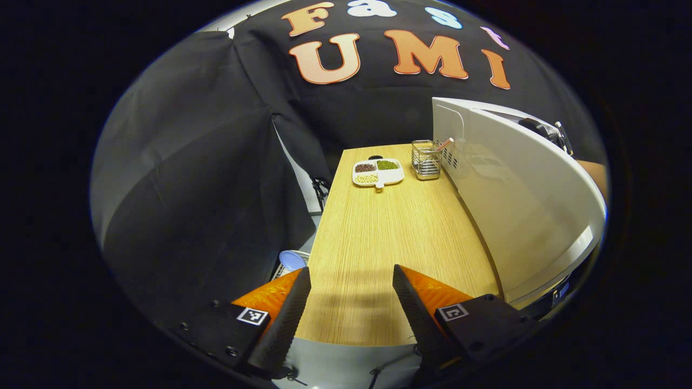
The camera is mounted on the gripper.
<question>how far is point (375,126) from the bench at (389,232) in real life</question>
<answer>It's about 61 cm.</answer>
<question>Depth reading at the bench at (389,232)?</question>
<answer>Approximately 36 cm.</answer>
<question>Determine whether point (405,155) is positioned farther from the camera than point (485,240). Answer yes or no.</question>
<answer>Yes.</answer>
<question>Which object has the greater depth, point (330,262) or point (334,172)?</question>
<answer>Point (334,172).</answer>
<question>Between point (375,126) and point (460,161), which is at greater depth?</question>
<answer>Probably point (375,126).</answer>
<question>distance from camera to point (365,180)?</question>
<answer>I'd say 52 cm.</answer>
